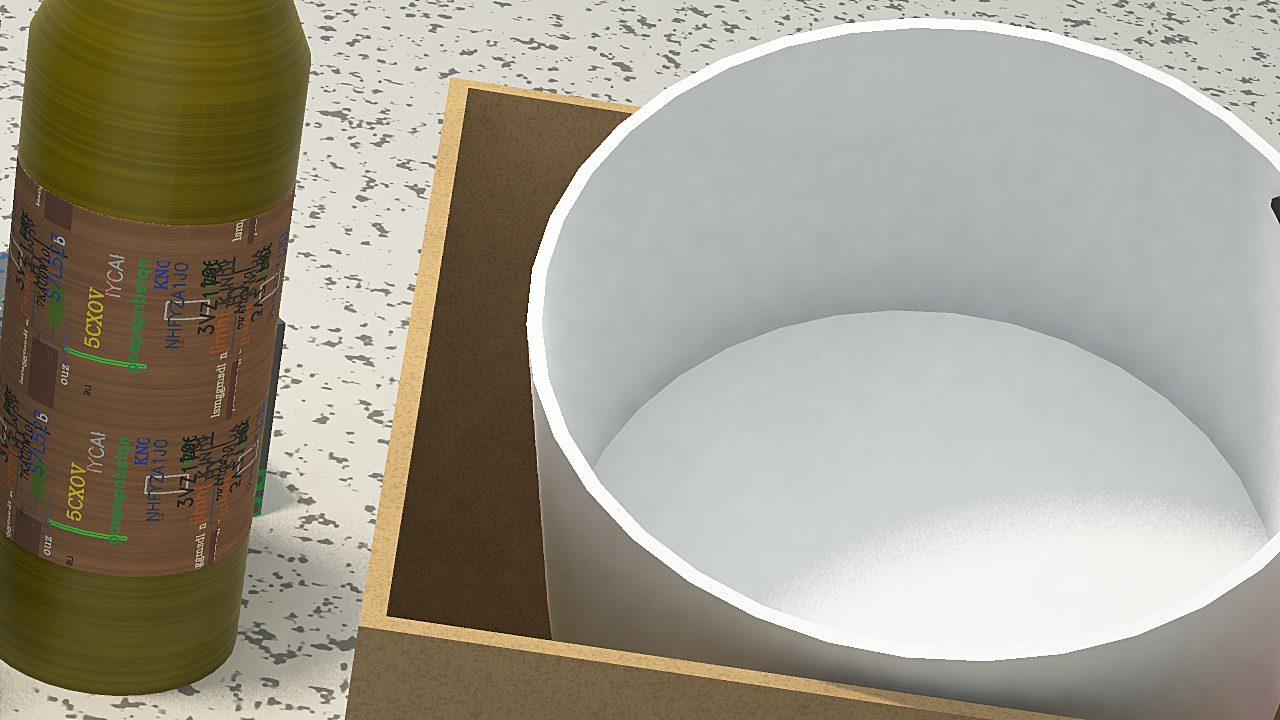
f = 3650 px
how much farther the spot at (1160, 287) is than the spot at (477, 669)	13.8 cm
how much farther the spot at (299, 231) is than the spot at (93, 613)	29.4 cm
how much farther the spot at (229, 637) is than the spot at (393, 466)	32.6 cm
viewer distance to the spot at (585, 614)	74.7 cm
